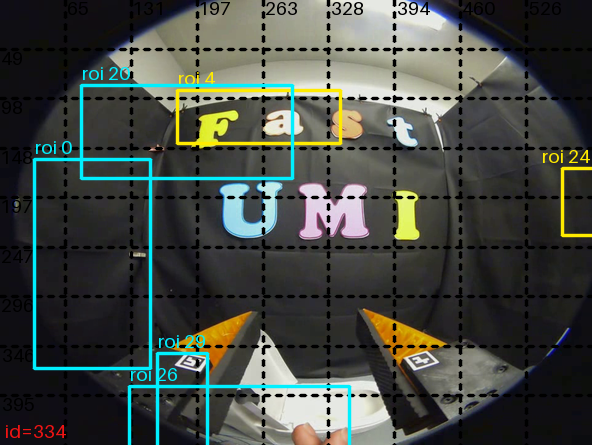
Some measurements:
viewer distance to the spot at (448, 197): 1.007 m.
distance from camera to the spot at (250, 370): 0.370 m.
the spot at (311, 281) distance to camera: 0.892 m.
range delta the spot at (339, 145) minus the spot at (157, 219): 0.154 m.
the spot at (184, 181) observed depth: 0.959 m.
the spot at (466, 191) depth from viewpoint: 0.872 m.
